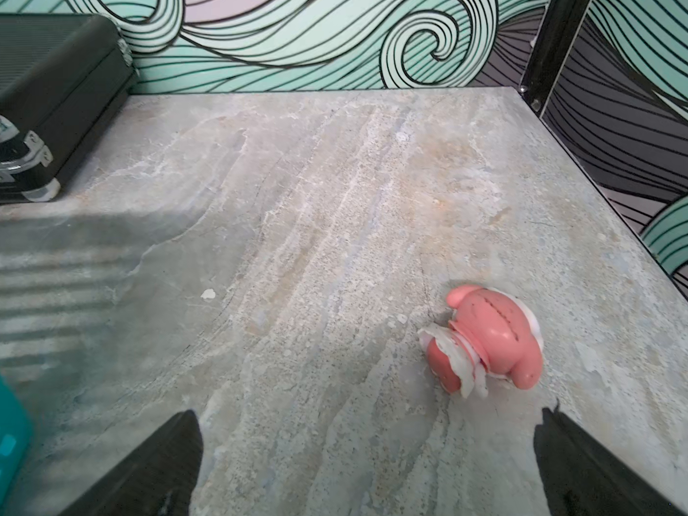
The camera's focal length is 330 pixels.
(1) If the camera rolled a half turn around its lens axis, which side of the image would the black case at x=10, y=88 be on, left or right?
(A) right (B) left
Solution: A
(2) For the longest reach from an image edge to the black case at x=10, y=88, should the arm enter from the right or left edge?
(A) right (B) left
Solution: A
